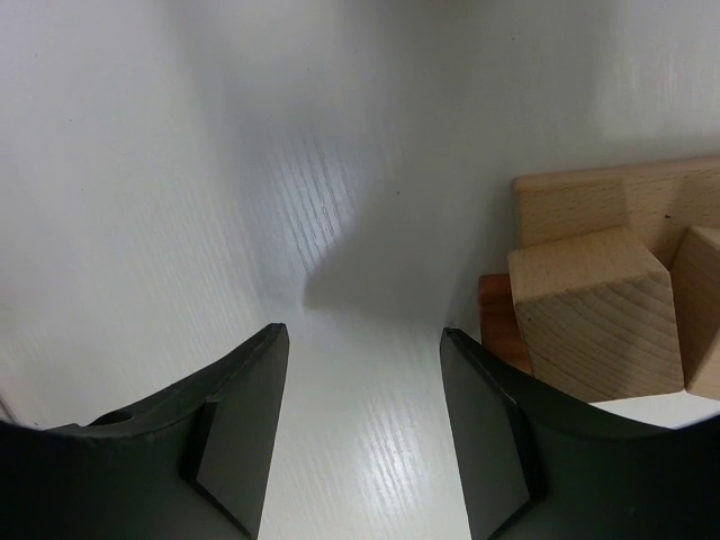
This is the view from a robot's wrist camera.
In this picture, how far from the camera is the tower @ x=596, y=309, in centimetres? approximately 9.2 cm
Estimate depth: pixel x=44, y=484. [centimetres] approximately 4.3 cm
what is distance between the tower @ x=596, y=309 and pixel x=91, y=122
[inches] approximately 6.5 in
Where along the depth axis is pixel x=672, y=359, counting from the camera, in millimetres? approximately 93 mm
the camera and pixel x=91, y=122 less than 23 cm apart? yes
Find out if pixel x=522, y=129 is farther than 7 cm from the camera yes
